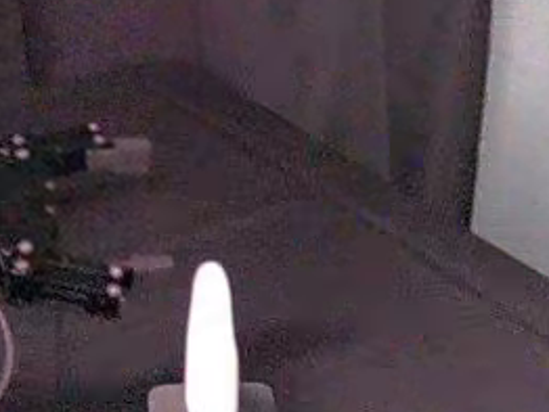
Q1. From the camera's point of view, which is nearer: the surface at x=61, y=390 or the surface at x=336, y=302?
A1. the surface at x=61, y=390

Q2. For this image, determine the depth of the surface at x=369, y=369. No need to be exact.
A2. about 476 millimetres

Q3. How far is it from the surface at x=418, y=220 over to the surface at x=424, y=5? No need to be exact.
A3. about 364 millimetres

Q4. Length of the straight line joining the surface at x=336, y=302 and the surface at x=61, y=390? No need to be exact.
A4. about 175 millimetres

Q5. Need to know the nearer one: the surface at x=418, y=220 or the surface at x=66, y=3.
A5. the surface at x=418, y=220

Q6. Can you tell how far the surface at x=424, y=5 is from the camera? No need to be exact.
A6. about 886 millimetres

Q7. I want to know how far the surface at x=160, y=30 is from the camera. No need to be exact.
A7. about 880 millimetres

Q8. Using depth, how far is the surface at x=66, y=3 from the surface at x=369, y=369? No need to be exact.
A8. about 526 millimetres

